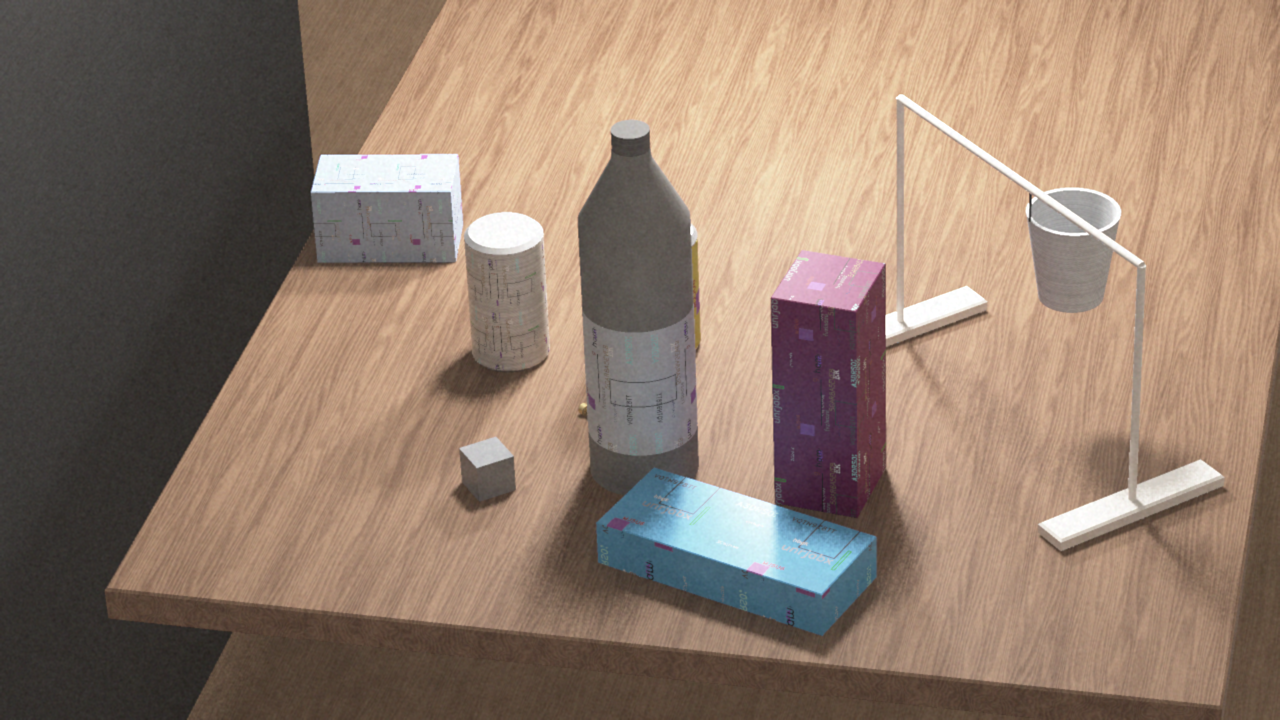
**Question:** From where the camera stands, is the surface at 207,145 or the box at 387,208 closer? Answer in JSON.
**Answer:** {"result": "box at 387,208"}

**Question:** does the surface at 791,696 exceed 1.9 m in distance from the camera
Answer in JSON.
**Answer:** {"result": true}

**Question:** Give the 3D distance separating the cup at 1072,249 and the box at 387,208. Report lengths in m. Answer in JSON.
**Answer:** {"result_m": 0.66}

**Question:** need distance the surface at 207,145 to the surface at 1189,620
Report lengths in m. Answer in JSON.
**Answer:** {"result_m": 1.50}

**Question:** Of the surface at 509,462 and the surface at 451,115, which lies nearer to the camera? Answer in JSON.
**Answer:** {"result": "surface at 509,462"}

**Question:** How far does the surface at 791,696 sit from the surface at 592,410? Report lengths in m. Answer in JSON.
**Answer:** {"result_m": 1.15}

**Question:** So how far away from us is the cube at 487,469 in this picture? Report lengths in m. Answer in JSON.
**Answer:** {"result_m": 3.02}

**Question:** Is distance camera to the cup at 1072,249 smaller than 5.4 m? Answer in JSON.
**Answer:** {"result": true}

